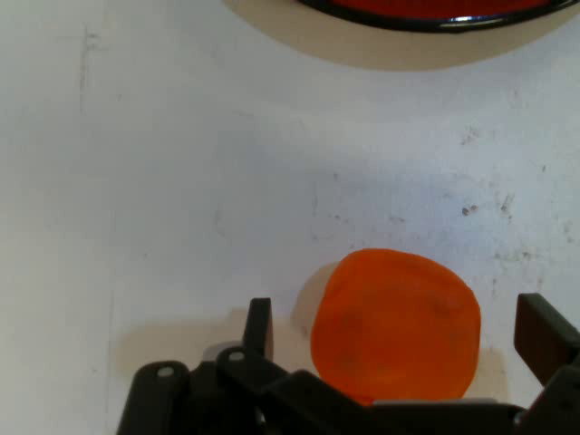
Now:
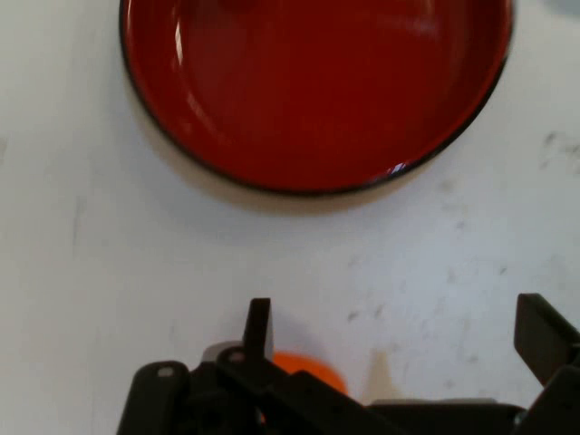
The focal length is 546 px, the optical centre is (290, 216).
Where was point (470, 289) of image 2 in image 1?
out of view
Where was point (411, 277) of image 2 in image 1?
[554, 164]
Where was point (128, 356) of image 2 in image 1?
[160, 250]
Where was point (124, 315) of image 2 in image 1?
[155, 196]
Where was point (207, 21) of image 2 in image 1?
out of view
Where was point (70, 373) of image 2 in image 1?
[83, 268]
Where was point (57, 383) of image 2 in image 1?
[66, 280]
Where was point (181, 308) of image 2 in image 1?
[232, 191]
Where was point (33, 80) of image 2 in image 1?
out of view
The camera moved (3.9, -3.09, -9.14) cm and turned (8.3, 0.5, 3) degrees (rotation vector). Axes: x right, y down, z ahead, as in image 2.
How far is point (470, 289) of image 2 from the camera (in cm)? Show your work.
In image 1: out of view, so can't triangulate
Depth ≈ 33.4 cm
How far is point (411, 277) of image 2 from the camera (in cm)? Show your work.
In image 1: (554, 164)
Lens distortion: small
With the camera's turn undone = (554, 164) rotated by (-8.3, -0.5, -3) degrees = (546, 230)
Disparity in x = 546 - 411 = 135 px
Pixels from centre = 546 - 290 = 256 px
Depth = (focal length * move right - pixels from centre * move ahead) / disparity = (546 * 3.9 - 256 * (-9.14)) / 135 = (2129.4 - (-2339.84)) / 135 = 4469.24 / 135 = 33.1 cm
